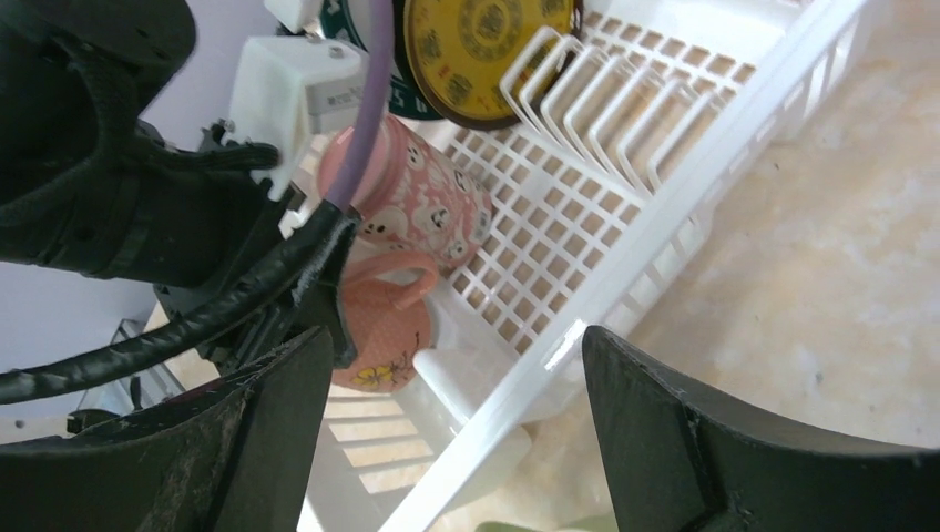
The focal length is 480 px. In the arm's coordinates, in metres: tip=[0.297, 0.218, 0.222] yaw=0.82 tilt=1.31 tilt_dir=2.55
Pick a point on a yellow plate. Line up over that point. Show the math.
Yellow plate: pixel (468, 36)
Where the gripper would land: (535, 367)
Offset right in the image ≈ -0.053 m
Offset up in the image ≈ 0.254 m
Image right, in the arm's axes = (cos(yaw), sin(yaw)) = (cos(0.82), sin(0.82)) = (0.682, 0.731)
Image up, in the arm's axes = (-sin(yaw), cos(yaw)) = (-0.731, 0.682)
Move = offset right * image right + offset up * image up = -0.053 * (0.682, 0.731) + 0.254 * (-0.731, 0.682) = (-0.222, 0.134) m
New position = tip + move = (0.297, 0.218) + (-0.222, 0.134) = (0.075, 0.352) m
Length of the move = sqrt((-0.222)^2 + 0.134^2) = 0.259 m
Already lined up (within 0.02 m)? 0.259 >= 0.02, so no
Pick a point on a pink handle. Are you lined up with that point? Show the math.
Pink handle: pixel (396, 261)
Where the gripper would land: (535, 367)
Offset right in the image ≈ -0.108 m
Offset up in the image ≈ 0.087 m
Image right, in the arm's axes = (cos(yaw), sin(yaw)) = (cos(0.82), sin(0.82)) = (0.682, 0.731)
Image up, in the arm's axes = (-sin(yaw), cos(yaw)) = (-0.731, 0.682)
Move = offset right * image right + offset up * image up = -0.108 * (0.682, 0.731) + 0.087 * (-0.731, 0.682) = (-0.137, -0.020) m
New position = tip + move = (0.297, 0.218) + (-0.137, -0.020) = (0.160, 0.198) m
Length of the move = sqrt((-0.137)^2 + (-0.020)^2) = 0.138 m
Lined up (within 0.02 m)? 0.138 >= 0.02, so no
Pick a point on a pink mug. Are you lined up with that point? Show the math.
Pink mug: pixel (382, 305)
Where the gripper would land: (535, 367)
Offset right in the image ≈ -0.122 m
Offset up in the image ≈ 0.061 m
Image right, in the arm's axes = (cos(yaw), sin(yaw)) = (cos(0.82), sin(0.82)) = (0.682, 0.731)
Image up, in the arm's axes = (-sin(yaw), cos(yaw)) = (-0.731, 0.682)
Move = offset right * image right + offset up * image up = -0.122 * (0.682, 0.731) + 0.061 * (-0.731, 0.682) = (-0.128, -0.048) m
New position = tip + move = (0.297, 0.218) + (-0.128, -0.048) = (0.169, 0.170) m
Length of the move = sqrt((-0.128)^2 + (-0.048)^2) = 0.137 m
Lined up (within 0.02 m)? 0.137 >= 0.02, so no
